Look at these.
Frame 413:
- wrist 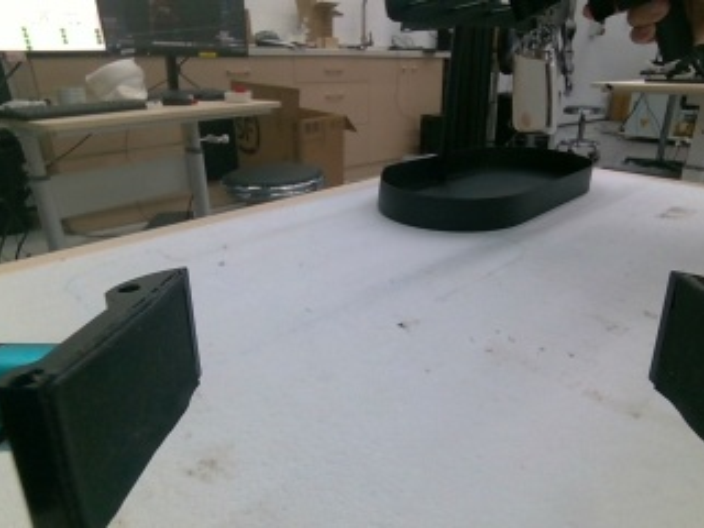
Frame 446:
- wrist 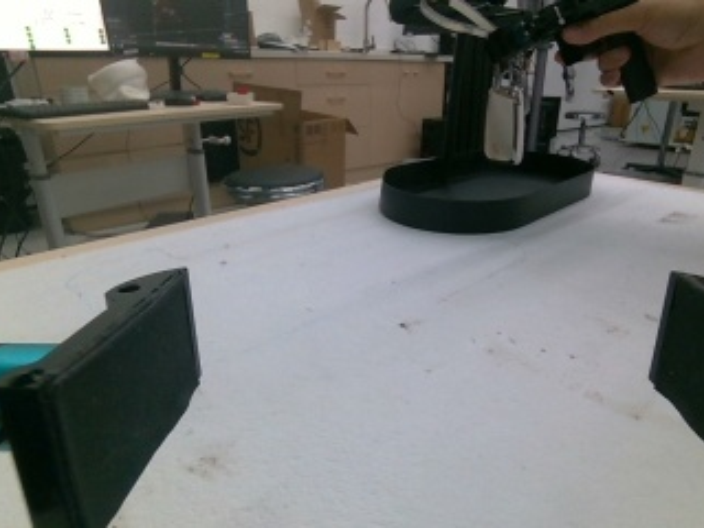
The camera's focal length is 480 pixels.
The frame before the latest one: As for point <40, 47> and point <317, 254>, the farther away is point <40, 47>.
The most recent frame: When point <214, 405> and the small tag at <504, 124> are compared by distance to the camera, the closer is point <214, 405>.
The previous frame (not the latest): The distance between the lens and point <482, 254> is 36.5 centimetres.
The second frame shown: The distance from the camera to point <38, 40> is 142.6 centimetres.
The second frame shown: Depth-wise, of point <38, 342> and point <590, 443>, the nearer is point <590, 443>.
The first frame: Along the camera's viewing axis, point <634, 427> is 18.9 centimetres out.
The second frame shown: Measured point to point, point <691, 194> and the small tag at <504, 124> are 29.5 centimetres apart.
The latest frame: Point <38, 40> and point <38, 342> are 154.6 centimetres apart.
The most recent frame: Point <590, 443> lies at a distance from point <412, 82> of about 340.4 centimetres.
